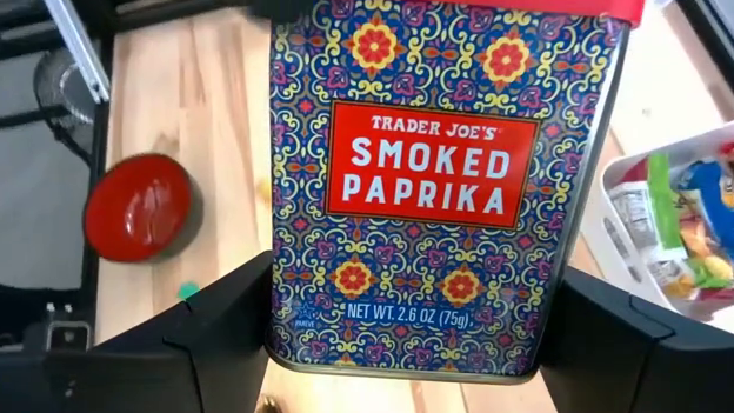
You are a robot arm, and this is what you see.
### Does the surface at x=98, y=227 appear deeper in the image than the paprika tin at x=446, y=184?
yes

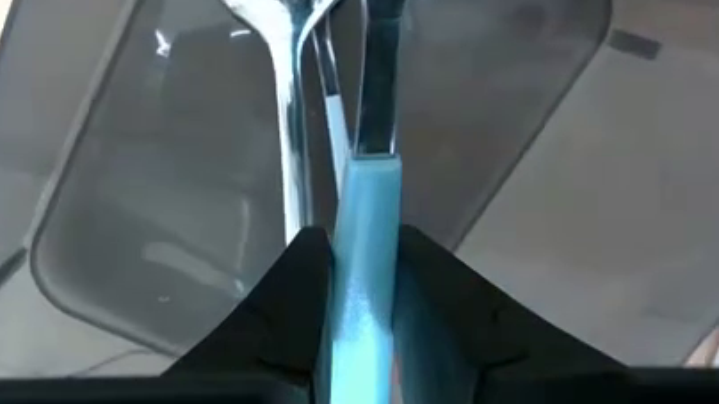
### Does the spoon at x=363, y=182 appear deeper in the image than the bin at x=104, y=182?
no

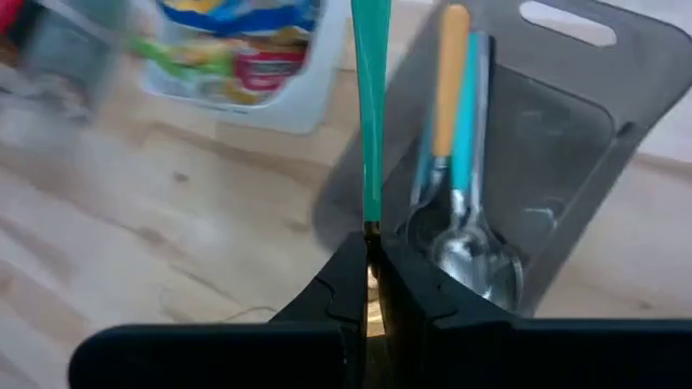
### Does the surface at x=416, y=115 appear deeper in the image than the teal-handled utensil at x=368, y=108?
yes

